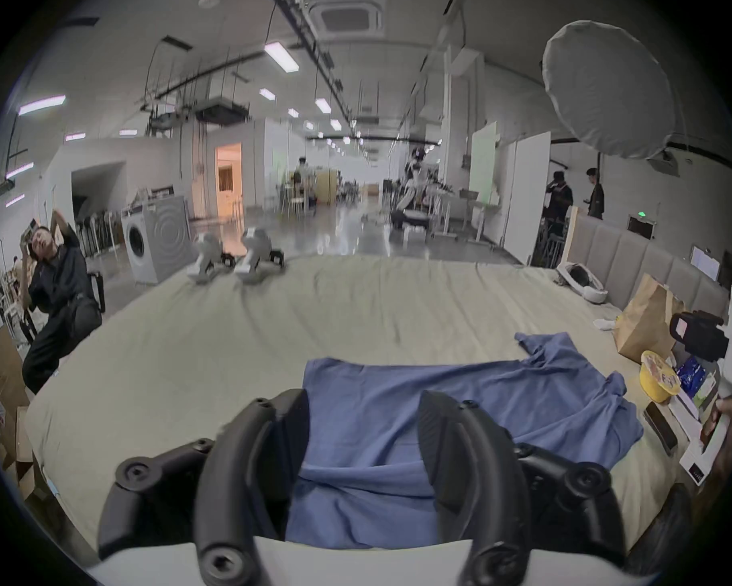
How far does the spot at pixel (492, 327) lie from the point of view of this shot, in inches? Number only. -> 21.6
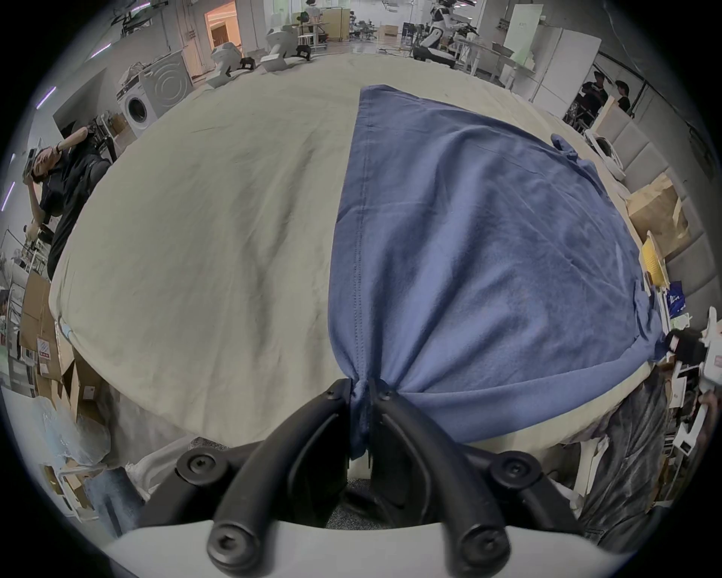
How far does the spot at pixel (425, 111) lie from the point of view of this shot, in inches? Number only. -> 8.3
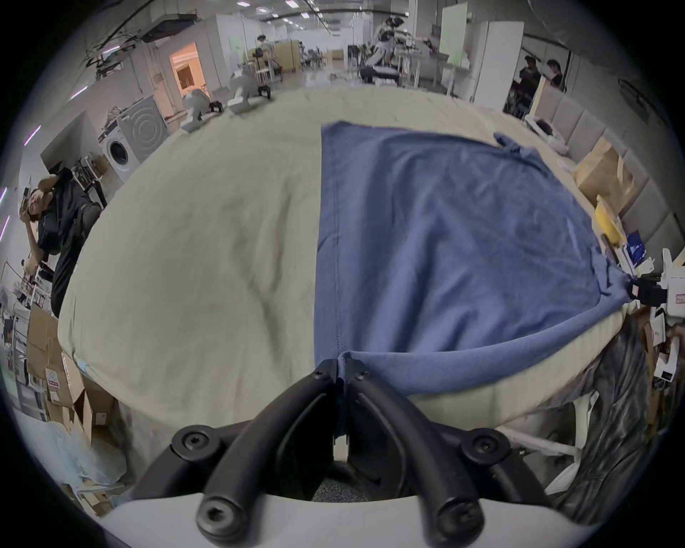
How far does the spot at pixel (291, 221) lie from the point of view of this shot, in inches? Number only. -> 8.8
